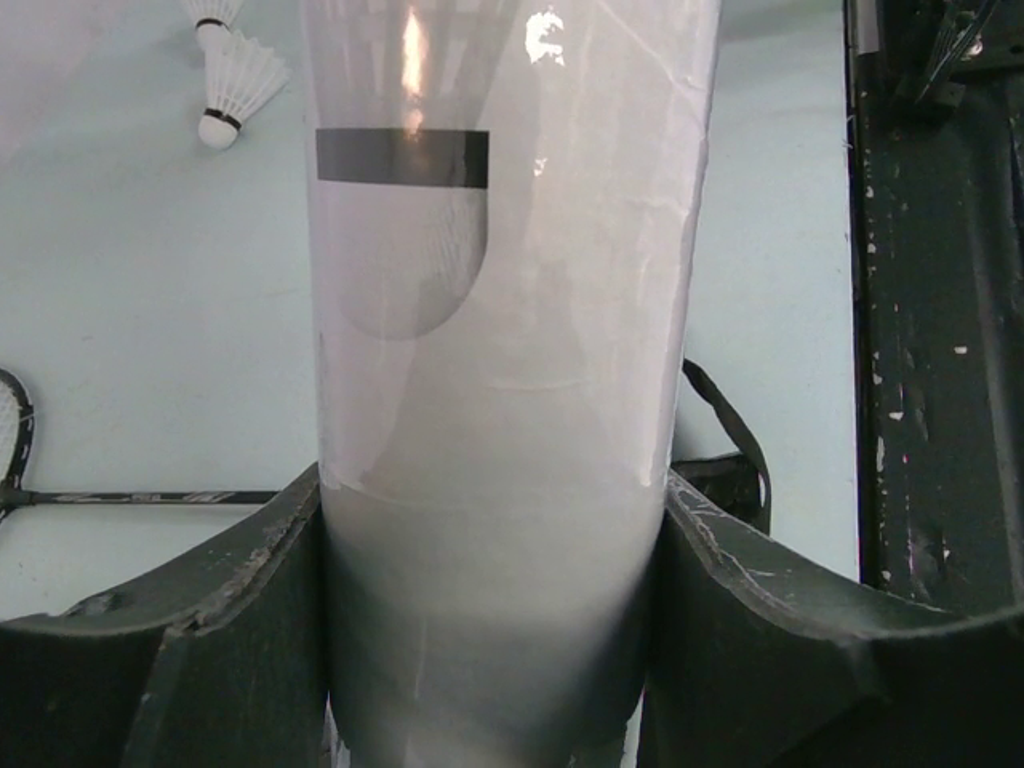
In the camera's frame, with x forward, y left, z up, what is the (x, y, z) position of the shuttlecock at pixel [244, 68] in cm? Answer: (51.5, 20.1, 24.0)
